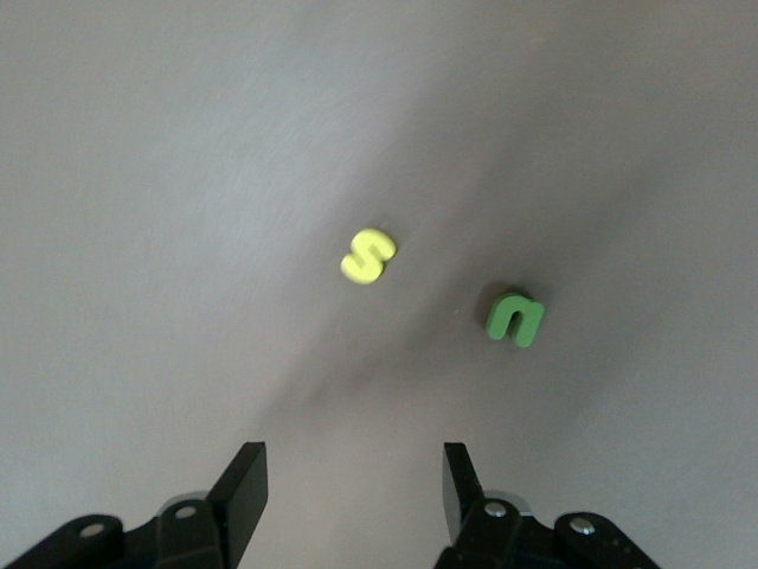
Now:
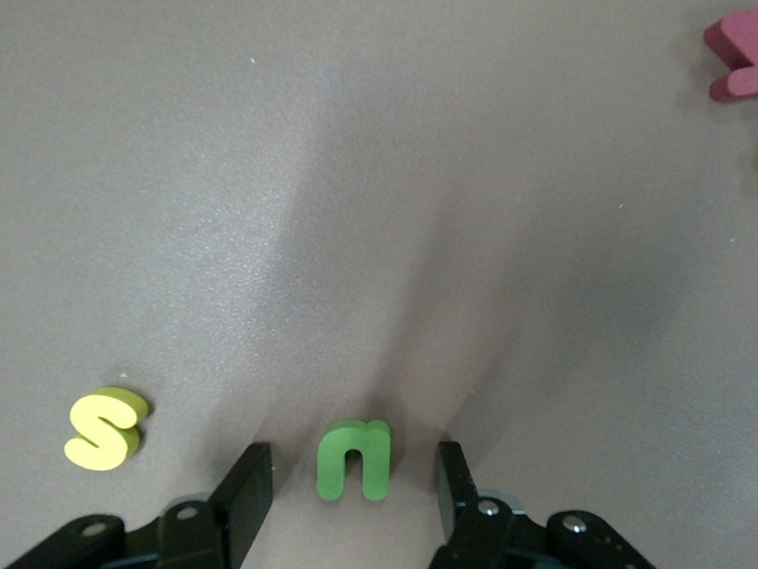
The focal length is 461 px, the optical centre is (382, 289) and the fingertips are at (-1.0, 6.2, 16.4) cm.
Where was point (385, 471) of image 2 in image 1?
[533, 330]
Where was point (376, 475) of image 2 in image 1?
[527, 332]
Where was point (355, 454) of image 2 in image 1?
[519, 315]
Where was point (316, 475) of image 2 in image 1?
[490, 322]
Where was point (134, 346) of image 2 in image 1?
[394, 205]
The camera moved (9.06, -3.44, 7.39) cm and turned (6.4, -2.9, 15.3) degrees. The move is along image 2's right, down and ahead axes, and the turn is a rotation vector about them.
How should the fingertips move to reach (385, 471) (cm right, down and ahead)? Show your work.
Same point in image 1: (533, 330)
Lens distortion: small
With the camera's turn undone = (533, 330) rotated by (-6.4, 2.9, -15.3) degrees = (574, 337)
Parallax in x = 574 - 385 = 189 px
Pixels from centre = 574 - 382 = 192 px
Depth = (focal length × move right - pixels from centre × move ahead) / parallax = (461 × 9.06 - 192 × 7.39) / 189 = (4176.66 - 1418.88) / 189 = 2757.78 / 189 = 14.6 cm
Right of the camera = (x - centre x) × depth / focal length = (385 - 382) × 14.6 / 461 = 0.1 cm
Down from the camera = (y - centre y) × depth / focal length = (471 - 289) × 14.6 / 461 = 5.8 cm
Offset = (right, down, depth) - fingertips = (0.1, 5.8, 14.6) - (-1.0, 6.2, 16.4) = (1.1, -0.4, -1.8) cm
If I closed now, would that point be between the fingertips? yes
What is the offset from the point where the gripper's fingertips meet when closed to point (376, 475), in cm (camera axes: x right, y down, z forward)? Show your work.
Same point in image 1: (527, 332)
Lens distortion: small
With the camera's turn undone = (527, 332) rotated by (-6.4, 2.9, -15.3) degrees = (568, 341)
Parallax in x = 568 - 376 = 192 px
Pixels from centre = 568 - 382 = 186 px
Depth = (focal length × move right - pixels from centre × move ahead) / parallax = (461 × 9.06 - 186 × 7.39) / 192 = (4176.66 - 1374.54) / 192 = 2802.12 / 192 = 14.6 cm
Right of the camera = (x - centre x) × depth / focal length = (376 - 382) × 14.6 / 461 = -0.2 cm
Down from the camera = (y - centre y) × depth / focal length = (475 - 289) × 14.6 / 461 = 5.9 cm
Offset = (right, down, depth) - fingertips = (-0.2, 5.9, 14.6) - (-1.0, 6.2, 16.4) = (0.8, -0.3, -1.8) cm
If I closed now, would that point be between the fingertips? yes
